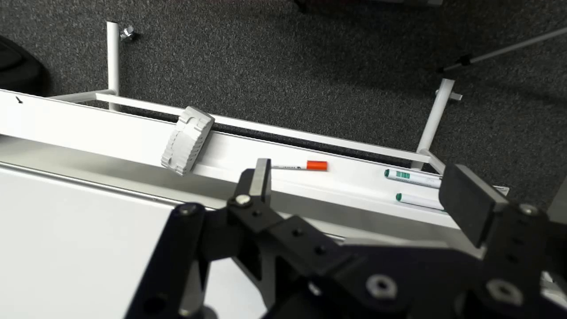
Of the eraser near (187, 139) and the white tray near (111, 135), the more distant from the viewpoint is the white tray.
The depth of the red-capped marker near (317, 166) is 0.634m.
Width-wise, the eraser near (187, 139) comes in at 0.060m.
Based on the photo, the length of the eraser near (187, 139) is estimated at 0.128m.
